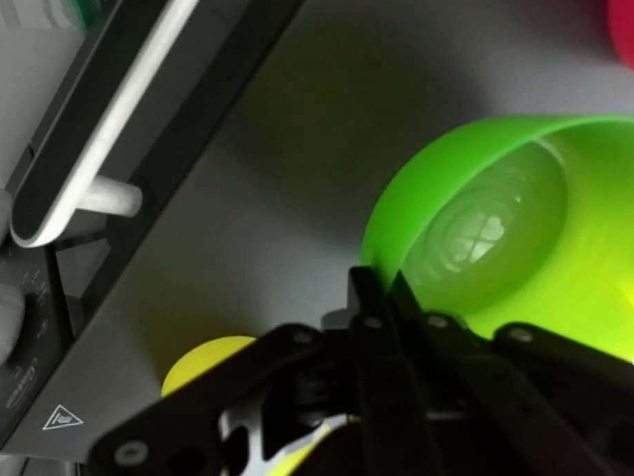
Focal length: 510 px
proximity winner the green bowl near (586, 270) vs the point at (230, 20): the point at (230, 20)
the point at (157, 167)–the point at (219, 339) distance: 8.1 centimetres
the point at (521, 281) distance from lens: 23.0 centimetres
